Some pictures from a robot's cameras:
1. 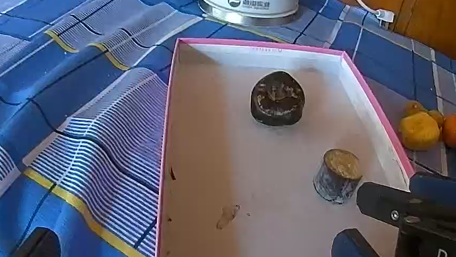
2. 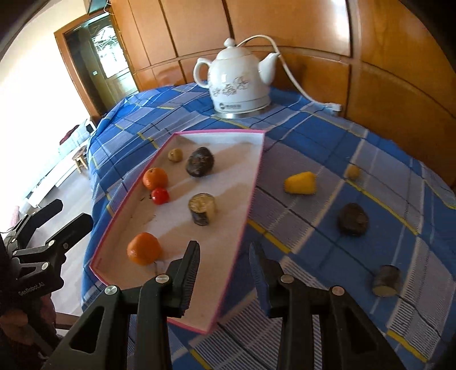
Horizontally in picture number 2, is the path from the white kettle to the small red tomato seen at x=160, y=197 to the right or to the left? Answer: left
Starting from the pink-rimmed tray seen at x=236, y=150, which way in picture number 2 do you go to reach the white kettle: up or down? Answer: up
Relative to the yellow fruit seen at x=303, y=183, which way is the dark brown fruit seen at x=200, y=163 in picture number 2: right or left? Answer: left
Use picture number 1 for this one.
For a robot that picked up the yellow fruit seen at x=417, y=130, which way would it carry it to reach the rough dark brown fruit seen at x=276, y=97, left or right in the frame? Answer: left
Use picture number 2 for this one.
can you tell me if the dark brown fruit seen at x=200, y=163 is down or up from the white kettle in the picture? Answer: down
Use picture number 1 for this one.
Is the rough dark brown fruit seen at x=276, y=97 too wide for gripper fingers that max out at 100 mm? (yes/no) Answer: no
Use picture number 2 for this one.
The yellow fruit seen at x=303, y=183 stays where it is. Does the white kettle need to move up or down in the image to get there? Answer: down
